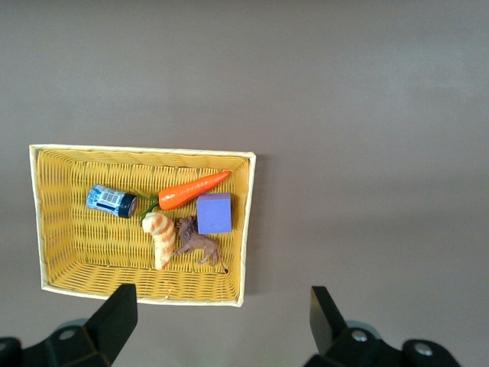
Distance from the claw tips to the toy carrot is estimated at 40.5 cm.
